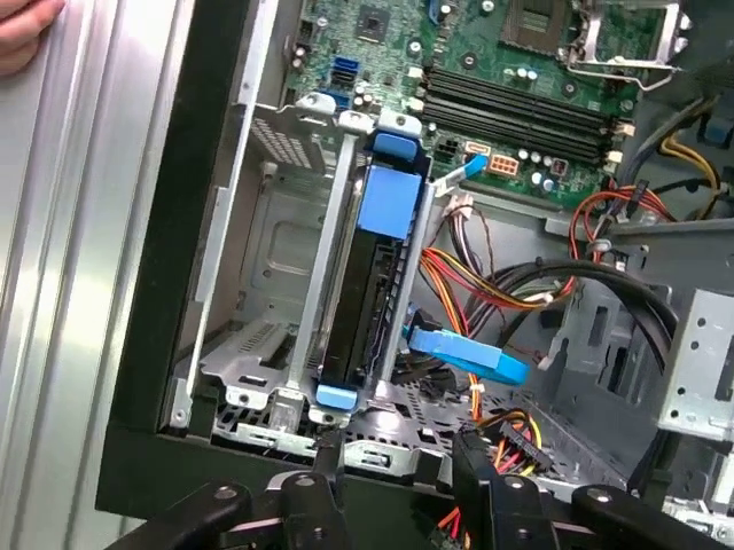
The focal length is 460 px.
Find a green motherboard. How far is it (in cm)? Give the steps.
Location: (473, 65)
Opposite edges: (293, 47), (630, 116)
Size in pixels = √((630 − 293)² + (116 − 47)²) = 344 px
Real size ≈ 25.3 cm
Depth = focal length × real size ÷ size in pixels = 460 × 25.3 ÷ 344 = 33.8 cm
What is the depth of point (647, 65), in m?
0.31
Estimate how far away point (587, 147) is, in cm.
33.1
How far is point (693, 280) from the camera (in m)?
0.24
